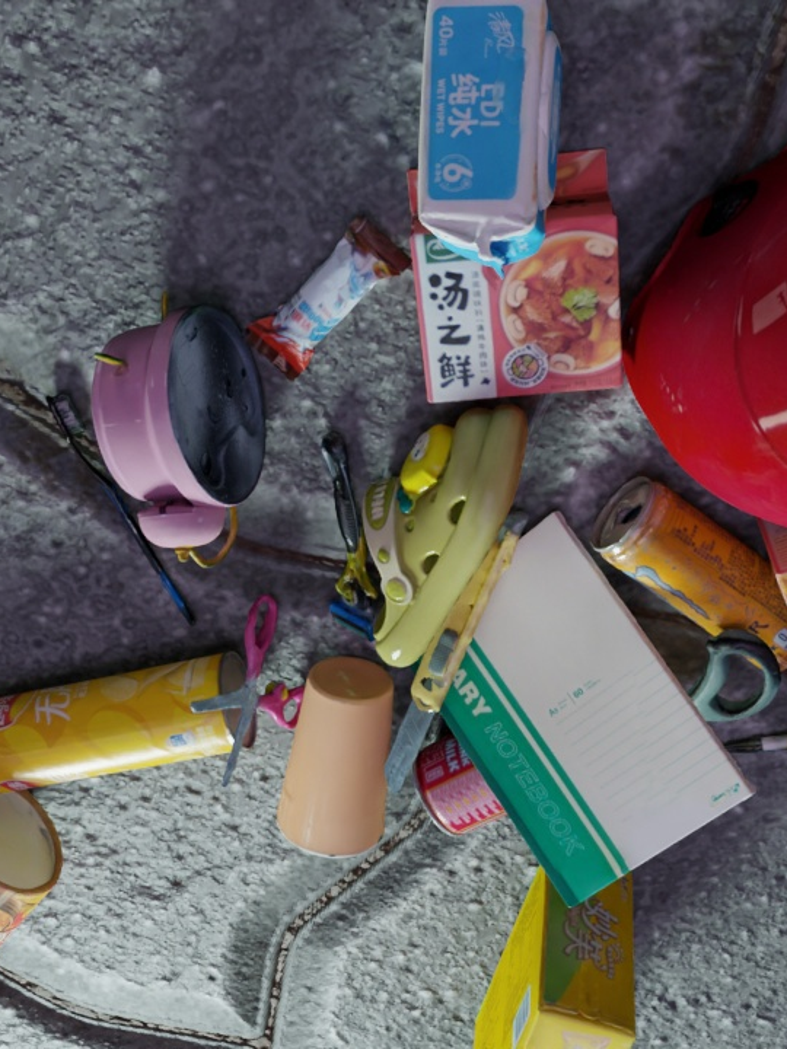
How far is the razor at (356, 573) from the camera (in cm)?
86.3
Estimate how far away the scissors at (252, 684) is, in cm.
88.8
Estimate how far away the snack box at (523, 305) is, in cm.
75.3
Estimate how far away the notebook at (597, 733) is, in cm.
85.0
